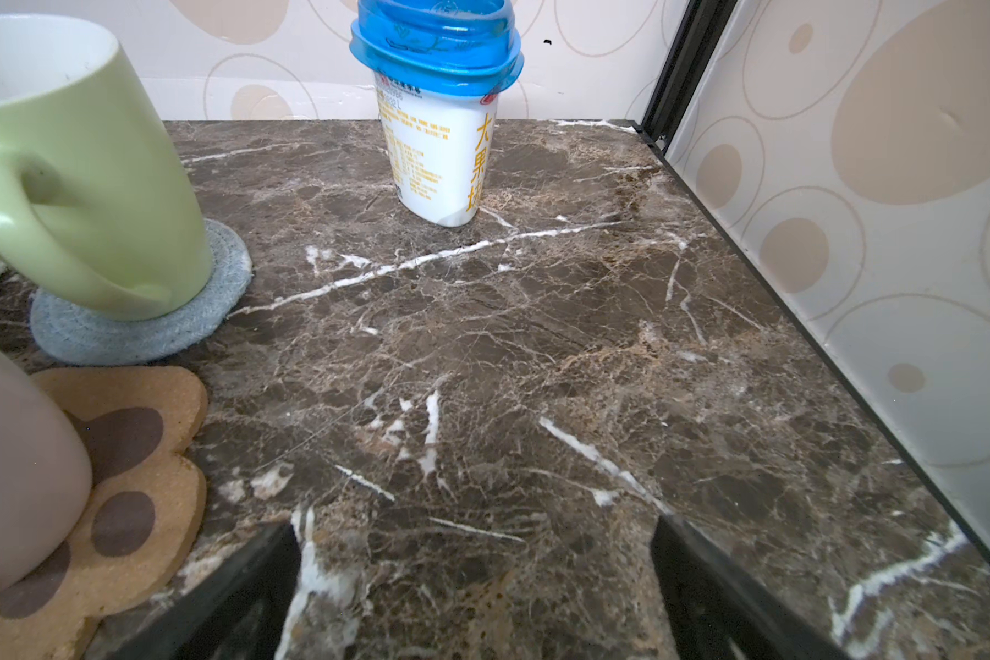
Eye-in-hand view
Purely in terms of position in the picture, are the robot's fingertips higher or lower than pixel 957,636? higher
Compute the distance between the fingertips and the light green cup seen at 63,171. 176 millimeters
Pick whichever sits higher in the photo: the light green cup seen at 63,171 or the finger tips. the light green cup seen at 63,171
